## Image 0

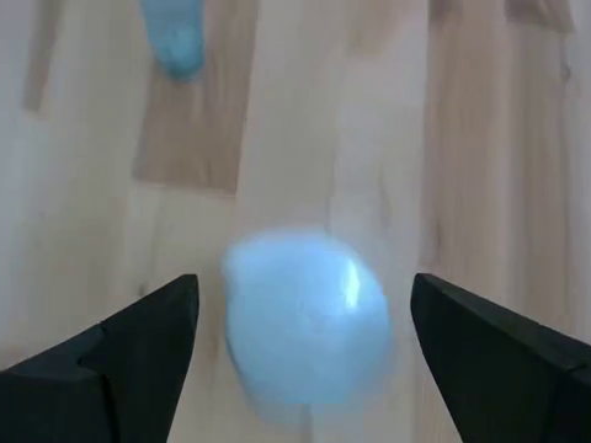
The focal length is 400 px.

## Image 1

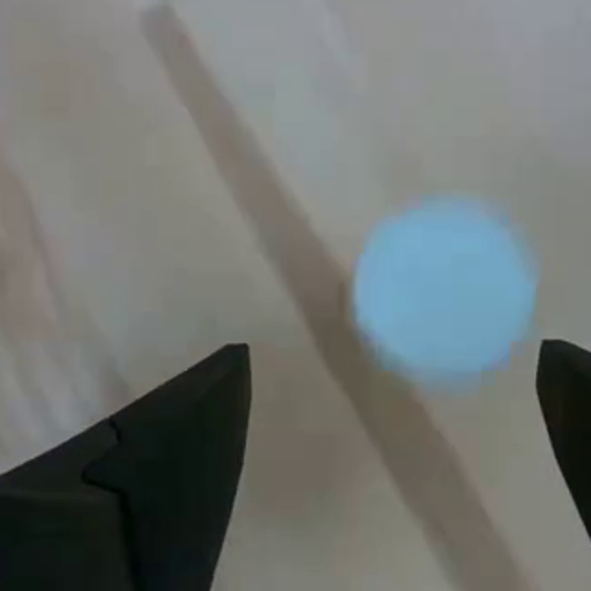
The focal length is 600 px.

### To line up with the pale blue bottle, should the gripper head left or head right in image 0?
left

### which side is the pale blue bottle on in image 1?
right

